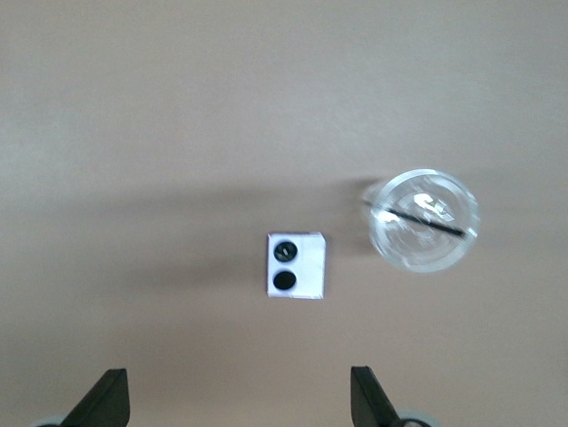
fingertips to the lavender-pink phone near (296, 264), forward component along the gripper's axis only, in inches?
Something like 13.3 inches.

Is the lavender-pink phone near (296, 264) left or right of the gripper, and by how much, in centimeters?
5.5 centimeters to the right.

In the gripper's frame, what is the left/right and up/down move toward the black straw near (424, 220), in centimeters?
In the gripper frame, pointing the fingers straight at the black straw near (424, 220) calls for a shift of 16.0 centimeters to the right and 5.2 centimeters up.

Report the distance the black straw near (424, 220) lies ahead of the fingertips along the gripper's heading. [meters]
Estimated 0.191 meters.

